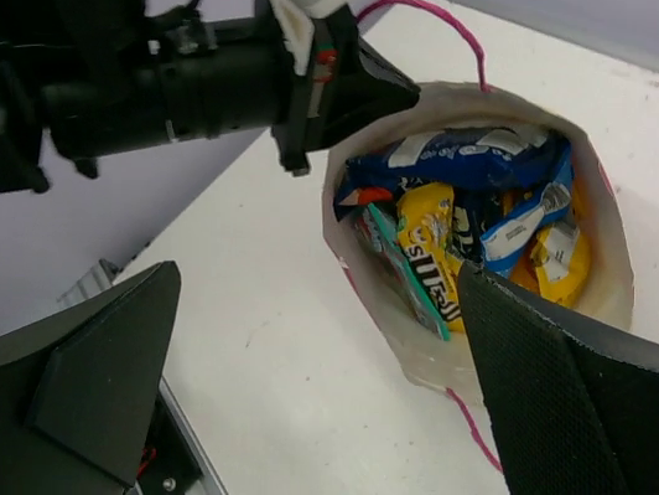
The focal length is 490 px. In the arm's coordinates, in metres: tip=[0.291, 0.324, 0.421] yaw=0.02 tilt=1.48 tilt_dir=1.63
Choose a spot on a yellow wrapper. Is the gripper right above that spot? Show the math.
Yellow wrapper: pixel (561, 252)
Going straight down, the gripper lands at: (487, 446)
Offset right in the image ≈ 0.096 m
Offset up in the image ≈ 0.108 m
Image right, in the arm's axes = (cos(yaw), sin(yaw)) = (cos(0.02), sin(0.02)) = (1.000, 0.020)
Image up, in the arm's axes = (-sin(yaw), cos(yaw)) = (-0.020, 1.000)
Move = offset right · image right + offset up · image up = 0.096 · (1.000, 0.020) + 0.108 · (-0.020, 1.000) = (0.094, 0.110) m
Target = tip + move = (0.291, 0.324) + (0.094, 0.110) = (0.385, 0.434) m
Distance to move = √(0.094² + 0.110²) = 0.145 m
Lined up (within 0.02 m)? 0.145 ≥ 0.02, so no
